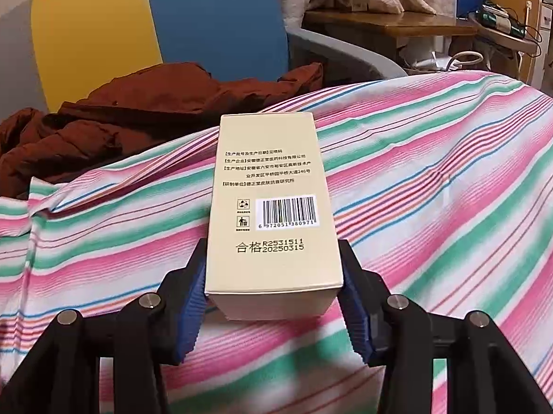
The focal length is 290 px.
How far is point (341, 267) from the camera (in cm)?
10.0
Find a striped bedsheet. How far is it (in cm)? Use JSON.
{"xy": [466, 178], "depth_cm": 20.9}
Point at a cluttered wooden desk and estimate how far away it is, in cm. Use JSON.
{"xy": [382, 21], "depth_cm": 73.0}
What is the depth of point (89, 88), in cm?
66.8
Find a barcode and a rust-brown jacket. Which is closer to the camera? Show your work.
Barcode: at (275, 207), depth: about 11.7 cm
Rust-brown jacket: at (100, 126), depth: about 36.8 cm
Comparison: 11.7 < 36.8
Closer to the camera: barcode
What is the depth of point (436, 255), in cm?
15.8
